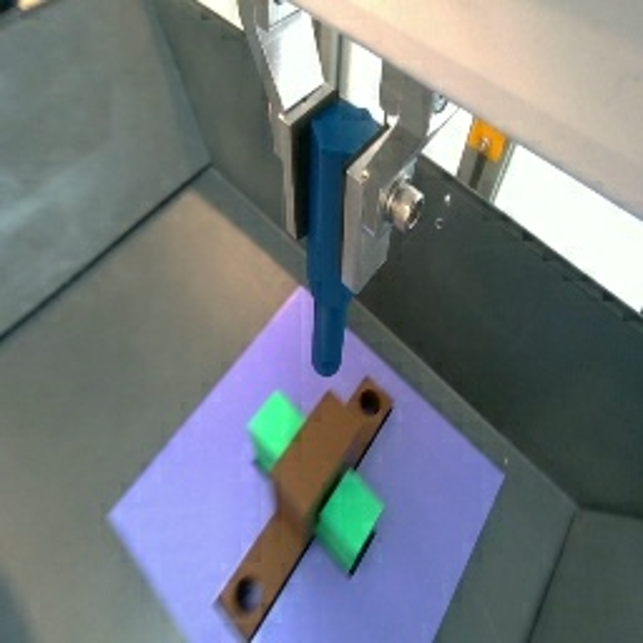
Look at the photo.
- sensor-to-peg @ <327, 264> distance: 154 mm
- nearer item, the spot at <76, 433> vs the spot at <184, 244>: the spot at <76, 433>
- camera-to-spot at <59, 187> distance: 455 mm
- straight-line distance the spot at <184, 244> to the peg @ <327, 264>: 384 mm
